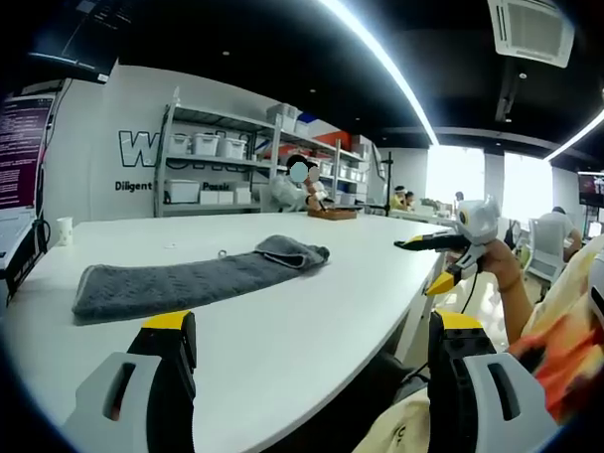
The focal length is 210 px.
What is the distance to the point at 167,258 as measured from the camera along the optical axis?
0.451 m

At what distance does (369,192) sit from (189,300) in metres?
5.489

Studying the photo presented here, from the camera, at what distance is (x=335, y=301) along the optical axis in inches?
13.90

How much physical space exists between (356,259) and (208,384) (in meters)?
0.520

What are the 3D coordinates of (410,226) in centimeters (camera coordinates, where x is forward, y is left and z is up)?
(139.1, -79.1, -0.7)

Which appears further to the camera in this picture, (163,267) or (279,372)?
(163,267)

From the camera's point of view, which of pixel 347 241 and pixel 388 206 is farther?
pixel 388 206

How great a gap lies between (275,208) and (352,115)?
137.76 inches

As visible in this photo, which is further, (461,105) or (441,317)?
(461,105)

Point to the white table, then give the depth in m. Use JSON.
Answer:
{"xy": [316, 302], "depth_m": 0.347}

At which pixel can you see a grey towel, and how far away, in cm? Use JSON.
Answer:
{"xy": [187, 280], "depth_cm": 34.7}

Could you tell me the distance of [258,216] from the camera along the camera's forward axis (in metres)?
1.364

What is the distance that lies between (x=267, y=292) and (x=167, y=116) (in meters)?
2.857

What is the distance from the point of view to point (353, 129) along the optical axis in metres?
4.976

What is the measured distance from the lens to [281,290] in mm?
383

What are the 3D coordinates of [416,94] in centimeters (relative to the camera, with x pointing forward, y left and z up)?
(281.6, -203.9, 235.8)

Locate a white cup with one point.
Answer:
[65, 227]

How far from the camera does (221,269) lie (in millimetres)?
427

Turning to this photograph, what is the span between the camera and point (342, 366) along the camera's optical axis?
0.197 m

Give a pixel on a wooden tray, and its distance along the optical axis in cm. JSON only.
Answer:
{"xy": [331, 215], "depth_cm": 144.1}

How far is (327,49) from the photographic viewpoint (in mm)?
1978
